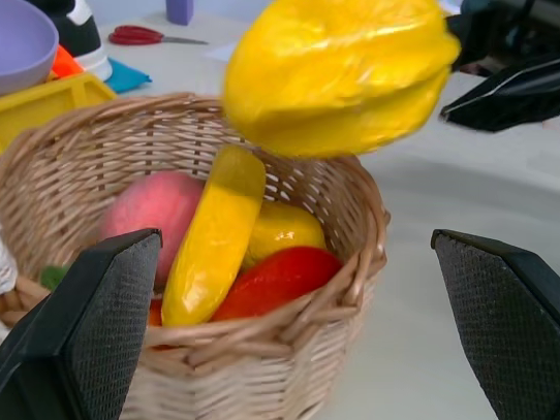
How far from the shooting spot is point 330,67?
0.148 meters

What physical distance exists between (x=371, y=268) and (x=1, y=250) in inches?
5.18

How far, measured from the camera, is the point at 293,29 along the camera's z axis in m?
0.153

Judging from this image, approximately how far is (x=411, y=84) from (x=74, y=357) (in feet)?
0.453

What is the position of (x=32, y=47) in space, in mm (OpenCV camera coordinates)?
(-227, -149, 361)

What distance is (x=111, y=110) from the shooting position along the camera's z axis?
0.812 ft

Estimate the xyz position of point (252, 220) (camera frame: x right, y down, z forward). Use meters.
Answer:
(-0.014, 0.005, 0.213)

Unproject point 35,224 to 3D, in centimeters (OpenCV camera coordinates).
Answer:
(-13.7, 0.8, 22.1)

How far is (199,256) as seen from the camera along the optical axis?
187mm

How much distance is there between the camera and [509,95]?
0.150 metres

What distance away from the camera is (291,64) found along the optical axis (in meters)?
0.150

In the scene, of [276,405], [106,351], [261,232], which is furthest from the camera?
[261,232]

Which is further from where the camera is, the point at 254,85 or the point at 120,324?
the point at 254,85

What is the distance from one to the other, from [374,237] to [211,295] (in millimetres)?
76

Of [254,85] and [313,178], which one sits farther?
[313,178]

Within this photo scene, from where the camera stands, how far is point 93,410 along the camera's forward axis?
6.3 cm

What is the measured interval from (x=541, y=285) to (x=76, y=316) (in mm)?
76

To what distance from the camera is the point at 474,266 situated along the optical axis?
3.37 inches

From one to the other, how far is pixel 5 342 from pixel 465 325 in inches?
3.49

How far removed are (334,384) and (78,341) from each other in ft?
0.608

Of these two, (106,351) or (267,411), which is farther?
(267,411)

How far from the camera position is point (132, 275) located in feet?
0.271

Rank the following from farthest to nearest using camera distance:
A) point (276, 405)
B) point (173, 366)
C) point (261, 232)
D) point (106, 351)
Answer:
1. point (261, 232)
2. point (276, 405)
3. point (173, 366)
4. point (106, 351)
